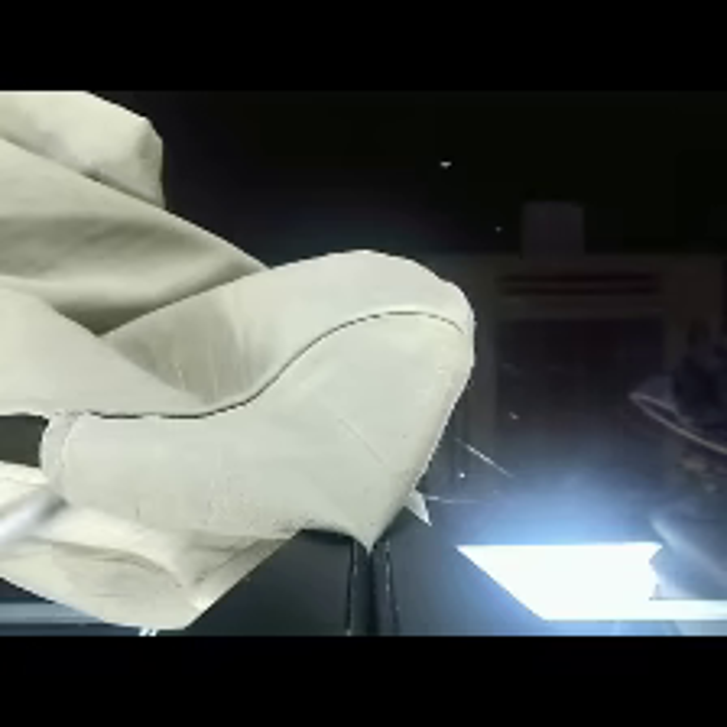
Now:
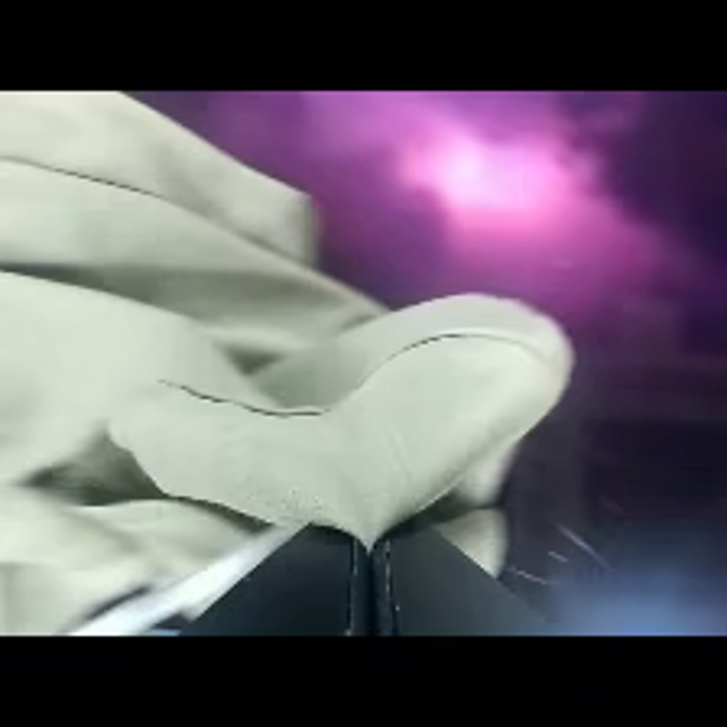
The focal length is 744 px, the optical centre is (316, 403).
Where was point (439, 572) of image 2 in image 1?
on the gripper
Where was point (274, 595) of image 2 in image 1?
on the gripper
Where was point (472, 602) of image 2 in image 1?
on the gripper
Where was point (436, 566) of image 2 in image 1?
on the gripper
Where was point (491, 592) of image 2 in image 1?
on the gripper
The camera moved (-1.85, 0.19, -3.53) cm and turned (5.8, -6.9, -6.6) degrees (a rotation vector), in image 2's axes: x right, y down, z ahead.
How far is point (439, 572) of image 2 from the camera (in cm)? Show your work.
Match in image 1: it moves with the camera, so can't triangulate
Depth ~ 12.6 cm
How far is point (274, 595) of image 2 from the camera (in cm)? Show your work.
Match in image 1: it moves with the camera, so can't triangulate
Depth ~ 11.5 cm
